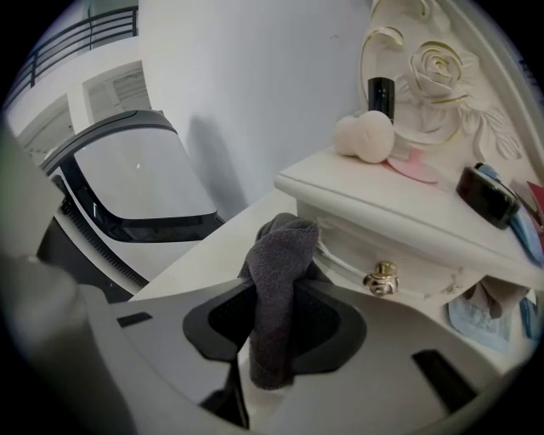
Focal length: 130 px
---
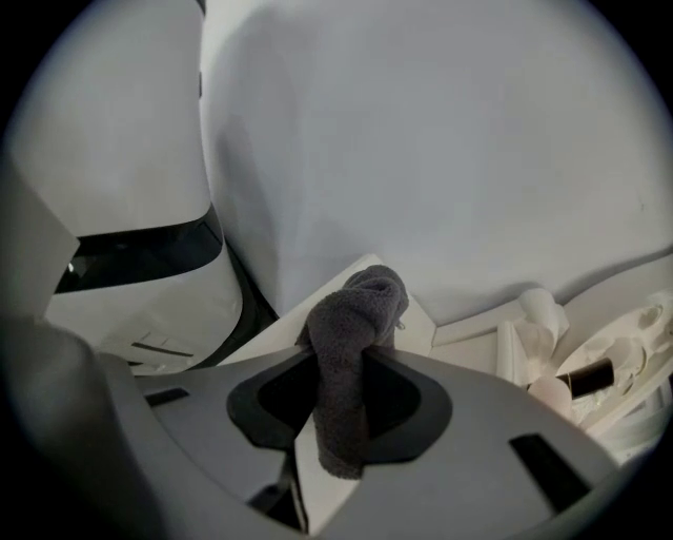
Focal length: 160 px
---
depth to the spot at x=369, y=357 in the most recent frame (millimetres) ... 79
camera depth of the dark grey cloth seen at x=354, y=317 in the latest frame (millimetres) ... 89
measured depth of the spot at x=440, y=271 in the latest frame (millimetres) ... 153
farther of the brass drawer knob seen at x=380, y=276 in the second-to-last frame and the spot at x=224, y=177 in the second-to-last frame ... spot at x=224, y=177 in the second-to-last frame
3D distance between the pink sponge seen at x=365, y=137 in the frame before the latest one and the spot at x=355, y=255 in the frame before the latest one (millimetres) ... 89
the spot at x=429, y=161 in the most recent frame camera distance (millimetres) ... 110
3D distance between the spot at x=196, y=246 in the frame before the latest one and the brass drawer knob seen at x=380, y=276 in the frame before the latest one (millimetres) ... 217
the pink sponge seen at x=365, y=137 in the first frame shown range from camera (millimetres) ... 76
